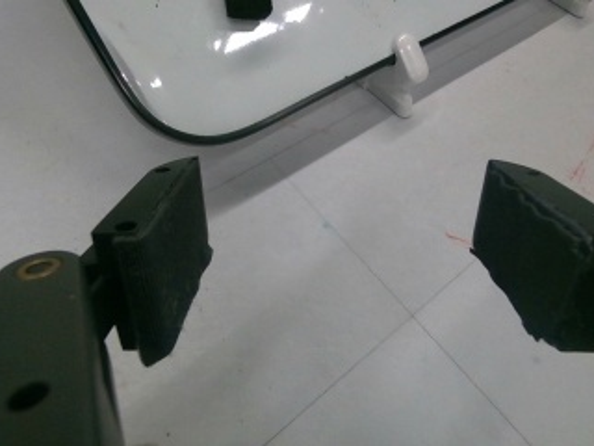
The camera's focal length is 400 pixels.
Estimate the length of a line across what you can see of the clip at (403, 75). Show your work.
Actual span ≈ 3.3 cm
Opposite edges: (382, 103), (422, 52)
Span in the image = √((422 − 382)² + (103 − 52)²) = 65 px
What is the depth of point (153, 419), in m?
0.12
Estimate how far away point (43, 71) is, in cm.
20.3
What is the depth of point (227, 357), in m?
0.14
